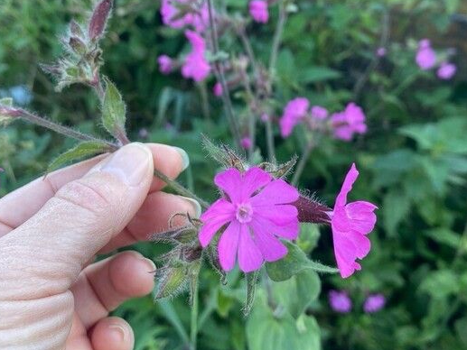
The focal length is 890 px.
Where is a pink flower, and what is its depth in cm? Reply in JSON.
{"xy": [351, 227], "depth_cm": 22.1}
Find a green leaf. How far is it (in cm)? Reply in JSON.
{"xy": [282, 336], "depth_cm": 29.7}
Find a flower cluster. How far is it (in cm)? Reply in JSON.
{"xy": [280, 218], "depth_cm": 21.7}
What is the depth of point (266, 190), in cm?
21.7
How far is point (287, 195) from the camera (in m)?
0.215
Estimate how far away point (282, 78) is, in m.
0.418
